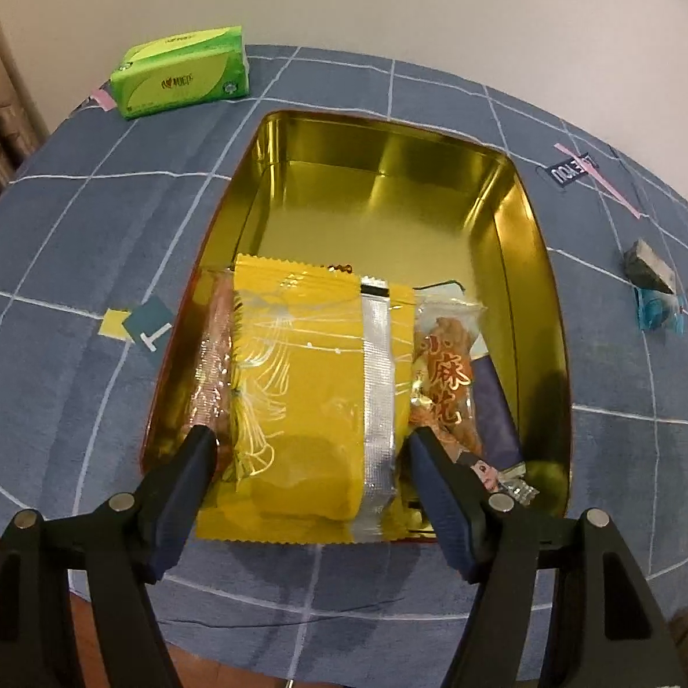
Can I get the width of the yellow snack bag, in m? No need to be exact. Leave out the unit. Answer: 0.06
which is nearer, the green tissue pack or the yellow snack bag Answer: yellow snack bag
